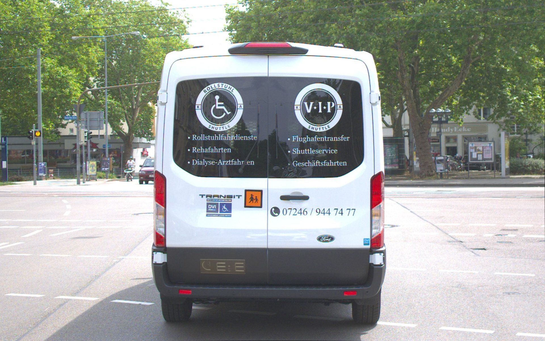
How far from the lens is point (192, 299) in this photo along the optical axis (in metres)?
7.69

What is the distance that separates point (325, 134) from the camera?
7.65 meters

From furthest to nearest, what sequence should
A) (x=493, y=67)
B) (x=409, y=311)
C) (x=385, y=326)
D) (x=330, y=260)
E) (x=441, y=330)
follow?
(x=493, y=67)
(x=409, y=311)
(x=441, y=330)
(x=385, y=326)
(x=330, y=260)

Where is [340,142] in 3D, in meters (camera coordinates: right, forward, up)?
(0.55, 7.68, 0.19)

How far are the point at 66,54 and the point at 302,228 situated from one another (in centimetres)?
6593

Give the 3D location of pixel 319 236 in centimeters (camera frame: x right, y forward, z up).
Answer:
(38, 765, -54)

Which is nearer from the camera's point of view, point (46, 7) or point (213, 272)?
point (213, 272)

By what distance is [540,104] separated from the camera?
59.9 meters

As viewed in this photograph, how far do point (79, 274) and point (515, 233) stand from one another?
8253 mm

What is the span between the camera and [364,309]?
8.37 meters

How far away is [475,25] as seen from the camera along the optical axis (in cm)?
4862

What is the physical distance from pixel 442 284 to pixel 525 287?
3.17 ft

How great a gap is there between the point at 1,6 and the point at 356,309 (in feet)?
219

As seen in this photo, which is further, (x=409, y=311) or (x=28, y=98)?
(x=28, y=98)

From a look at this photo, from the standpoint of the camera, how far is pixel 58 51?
7715 cm

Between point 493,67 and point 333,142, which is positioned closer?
point 333,142

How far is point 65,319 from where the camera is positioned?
9.23m

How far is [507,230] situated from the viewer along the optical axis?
1792 cm

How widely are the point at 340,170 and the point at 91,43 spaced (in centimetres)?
7076

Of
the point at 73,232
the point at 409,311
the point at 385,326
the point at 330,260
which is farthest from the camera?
the point at 73,232

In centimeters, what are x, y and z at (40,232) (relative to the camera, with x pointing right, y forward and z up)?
(-476, 2015, -134)

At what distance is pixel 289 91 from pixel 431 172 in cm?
4893

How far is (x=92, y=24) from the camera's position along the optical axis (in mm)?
75283
